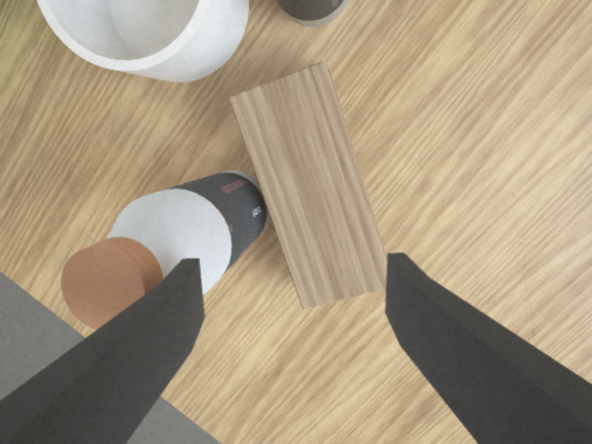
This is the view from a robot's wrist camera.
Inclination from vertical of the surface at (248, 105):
90 degrees
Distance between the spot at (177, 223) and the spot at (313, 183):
3 inches
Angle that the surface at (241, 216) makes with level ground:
90 degrees
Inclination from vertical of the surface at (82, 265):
90 degrees
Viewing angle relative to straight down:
15 degrees
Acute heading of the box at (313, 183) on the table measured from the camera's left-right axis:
71 degrees
